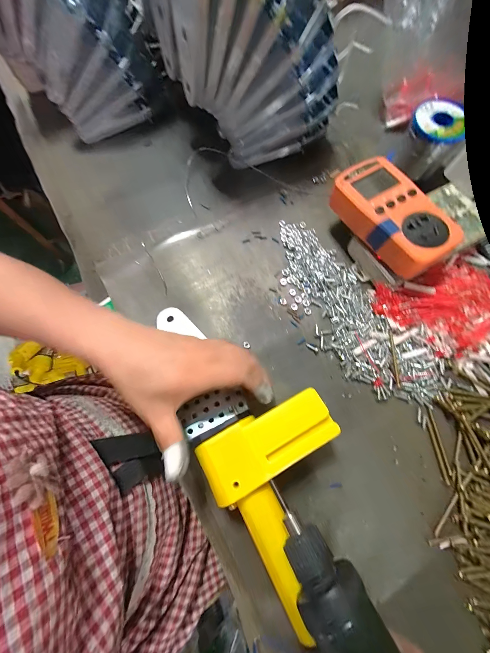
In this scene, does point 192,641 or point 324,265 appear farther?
point 192,641

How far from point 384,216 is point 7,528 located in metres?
0.36

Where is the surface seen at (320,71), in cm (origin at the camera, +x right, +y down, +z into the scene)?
(8.0, -27.1, 26.4)

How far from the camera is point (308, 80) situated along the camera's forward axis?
266 mm

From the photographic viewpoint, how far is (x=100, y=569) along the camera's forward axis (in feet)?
0.65

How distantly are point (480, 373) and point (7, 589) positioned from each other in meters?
0.40

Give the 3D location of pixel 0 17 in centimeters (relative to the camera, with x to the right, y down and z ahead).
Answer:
(-28.6, -36.2, 29.1)

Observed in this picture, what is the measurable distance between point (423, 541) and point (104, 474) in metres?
0.29

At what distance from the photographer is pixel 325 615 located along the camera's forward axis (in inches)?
5.48

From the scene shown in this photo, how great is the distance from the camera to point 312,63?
10.03 inches

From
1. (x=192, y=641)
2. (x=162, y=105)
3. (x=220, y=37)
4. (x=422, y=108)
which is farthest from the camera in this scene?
(x=192, y=641)

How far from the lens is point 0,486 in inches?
5.73

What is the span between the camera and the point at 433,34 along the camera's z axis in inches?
12.19

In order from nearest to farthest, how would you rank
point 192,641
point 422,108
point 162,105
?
point 422,108, point 162,105, point 192,641

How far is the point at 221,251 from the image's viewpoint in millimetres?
306

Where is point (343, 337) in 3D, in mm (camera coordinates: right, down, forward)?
(105, 12, 266)

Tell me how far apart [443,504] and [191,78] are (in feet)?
1.56

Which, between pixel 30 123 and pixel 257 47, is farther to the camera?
pixel 30 123

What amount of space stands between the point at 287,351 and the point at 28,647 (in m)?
0.25

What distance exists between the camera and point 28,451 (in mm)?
170

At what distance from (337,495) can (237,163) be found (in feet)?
1.34

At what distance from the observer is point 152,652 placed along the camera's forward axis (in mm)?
262

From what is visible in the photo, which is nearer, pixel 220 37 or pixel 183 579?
pixel 220 37
